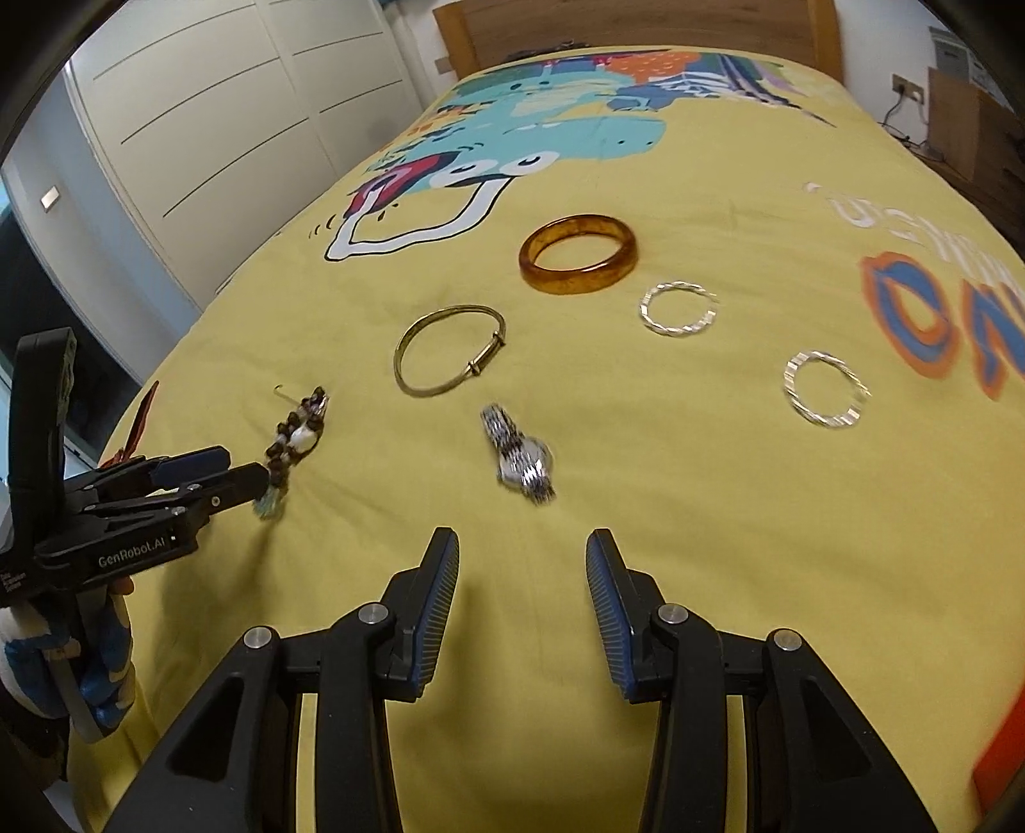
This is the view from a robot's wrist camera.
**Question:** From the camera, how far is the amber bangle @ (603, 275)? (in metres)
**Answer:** approximately 0.204 meters

